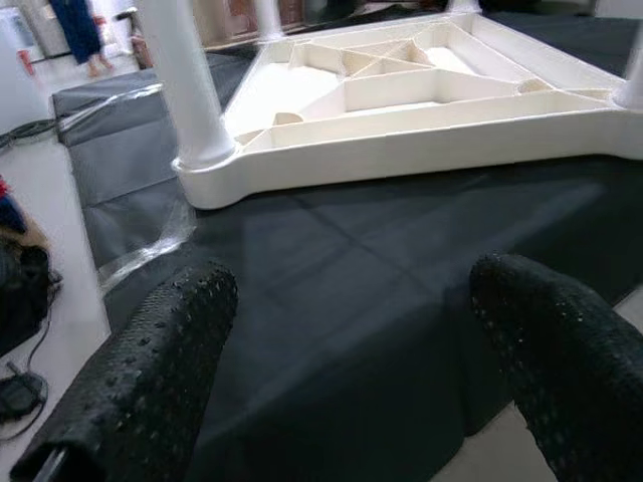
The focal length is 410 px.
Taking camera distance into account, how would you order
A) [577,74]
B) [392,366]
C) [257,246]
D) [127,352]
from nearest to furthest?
[127,352] < [392,366] < [257,246] < [577,74]

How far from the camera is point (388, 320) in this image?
215 millimetres

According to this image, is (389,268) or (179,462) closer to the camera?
(179,462)

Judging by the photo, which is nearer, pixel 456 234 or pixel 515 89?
pixel 456 234

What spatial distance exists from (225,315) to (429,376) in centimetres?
16.2

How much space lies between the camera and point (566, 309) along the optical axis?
0.070 m

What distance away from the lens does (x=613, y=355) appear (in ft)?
0.197

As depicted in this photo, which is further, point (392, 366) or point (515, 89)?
point (515, 89)

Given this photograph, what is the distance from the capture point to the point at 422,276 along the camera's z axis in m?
0.236

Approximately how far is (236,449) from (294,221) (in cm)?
16.0

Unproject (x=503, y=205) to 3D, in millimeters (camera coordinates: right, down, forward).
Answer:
(126, -24, 283)

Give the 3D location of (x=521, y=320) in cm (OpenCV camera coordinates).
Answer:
(3.9, 1.6, 8.0)

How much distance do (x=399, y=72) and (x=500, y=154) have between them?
0.170 meters

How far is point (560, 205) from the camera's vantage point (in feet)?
0.902

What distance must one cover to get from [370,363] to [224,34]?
3.162 ft

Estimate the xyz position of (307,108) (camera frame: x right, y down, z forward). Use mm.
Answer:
(-14, -128, 401)

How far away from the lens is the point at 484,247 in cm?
25.0

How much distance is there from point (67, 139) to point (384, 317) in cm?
52.6

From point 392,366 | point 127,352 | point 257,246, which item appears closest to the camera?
point 127,352

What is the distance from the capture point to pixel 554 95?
0.328m

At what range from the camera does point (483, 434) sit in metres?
0.268

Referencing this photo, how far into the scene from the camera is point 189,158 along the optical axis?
0.313m

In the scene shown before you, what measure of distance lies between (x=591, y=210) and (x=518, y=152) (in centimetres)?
6.7
